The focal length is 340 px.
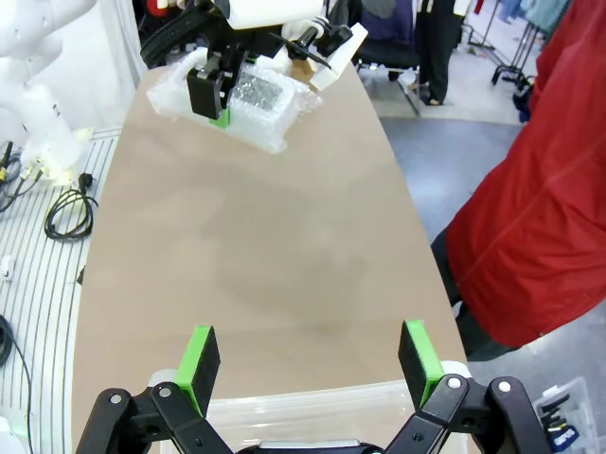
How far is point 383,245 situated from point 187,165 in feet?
1.326

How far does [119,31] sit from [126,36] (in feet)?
0.385

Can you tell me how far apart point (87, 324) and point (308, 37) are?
503mm

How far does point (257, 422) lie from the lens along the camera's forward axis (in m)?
0.403

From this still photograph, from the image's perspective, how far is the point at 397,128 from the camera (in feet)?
7.055

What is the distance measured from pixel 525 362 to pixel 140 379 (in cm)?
162.2

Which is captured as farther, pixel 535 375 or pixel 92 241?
pixel 535 375

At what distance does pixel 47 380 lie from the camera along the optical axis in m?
0.507

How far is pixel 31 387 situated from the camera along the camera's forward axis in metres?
0.492

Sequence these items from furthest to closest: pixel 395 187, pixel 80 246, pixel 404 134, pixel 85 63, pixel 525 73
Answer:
pixel 525 73, pixel 404 134, pixel 85 63, pixel 80 246, pixel 395 187

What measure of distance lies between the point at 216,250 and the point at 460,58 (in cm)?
341.5

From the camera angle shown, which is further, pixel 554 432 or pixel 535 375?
pixel 535 375

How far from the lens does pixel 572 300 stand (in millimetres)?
461

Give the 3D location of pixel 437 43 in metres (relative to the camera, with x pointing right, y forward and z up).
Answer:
(0.918, 1.986, 1.311)

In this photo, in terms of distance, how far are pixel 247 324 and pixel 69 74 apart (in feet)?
6.074

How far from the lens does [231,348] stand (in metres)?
0.459

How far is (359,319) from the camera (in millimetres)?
492

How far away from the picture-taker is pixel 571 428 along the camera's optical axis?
1072 mm

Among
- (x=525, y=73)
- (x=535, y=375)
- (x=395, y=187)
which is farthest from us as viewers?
(x=525, y=73)

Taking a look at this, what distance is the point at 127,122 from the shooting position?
72.4 cm

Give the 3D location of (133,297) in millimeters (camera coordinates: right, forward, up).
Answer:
(-267, 490, -98)

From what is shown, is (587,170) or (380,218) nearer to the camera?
(587,170)

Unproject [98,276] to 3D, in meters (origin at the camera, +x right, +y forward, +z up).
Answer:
(-0.344, 0.505, -0.070)
